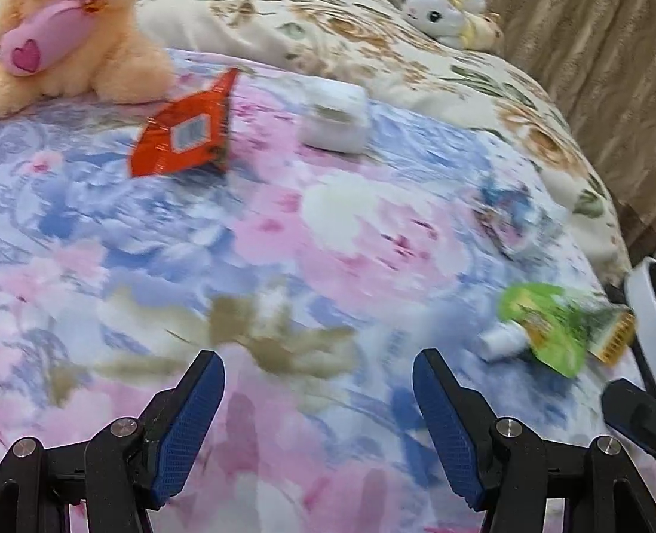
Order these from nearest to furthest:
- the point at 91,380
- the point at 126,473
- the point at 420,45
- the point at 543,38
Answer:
the point at 126,473 → the point at 91,380 → the point at 420,45 → the point at 543,38

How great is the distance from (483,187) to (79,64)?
13.05 inches

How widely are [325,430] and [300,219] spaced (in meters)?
0.121

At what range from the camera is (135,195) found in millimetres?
185

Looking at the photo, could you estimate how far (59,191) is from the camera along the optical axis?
0.170 meters

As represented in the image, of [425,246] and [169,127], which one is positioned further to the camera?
[425,246]

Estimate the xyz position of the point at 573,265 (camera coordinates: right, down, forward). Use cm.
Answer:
(22.2, 0.0, 28.1)

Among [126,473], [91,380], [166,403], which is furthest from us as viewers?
[91,380]

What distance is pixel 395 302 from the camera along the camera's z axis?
7.60 inches

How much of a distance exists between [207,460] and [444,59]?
656 mm

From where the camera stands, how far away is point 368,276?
20.1cm

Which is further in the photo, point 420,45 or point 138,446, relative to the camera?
point 420,45

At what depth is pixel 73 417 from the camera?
106 mm

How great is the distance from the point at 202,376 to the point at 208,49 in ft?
1.638

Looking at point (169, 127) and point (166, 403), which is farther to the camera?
point (169, 127)

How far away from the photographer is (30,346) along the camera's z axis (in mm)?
115

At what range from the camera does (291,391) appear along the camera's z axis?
14.5cm

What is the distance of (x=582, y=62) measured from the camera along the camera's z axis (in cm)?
105.5

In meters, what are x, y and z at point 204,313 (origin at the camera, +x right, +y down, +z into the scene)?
(-0.054, 0.021, 0.154)

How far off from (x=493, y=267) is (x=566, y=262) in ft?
0.343

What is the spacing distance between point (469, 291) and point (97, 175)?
238mm

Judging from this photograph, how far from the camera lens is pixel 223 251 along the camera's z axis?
0.181 meters

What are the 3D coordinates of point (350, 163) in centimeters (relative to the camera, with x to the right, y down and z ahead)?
(1.7, -7.7, 26.9)
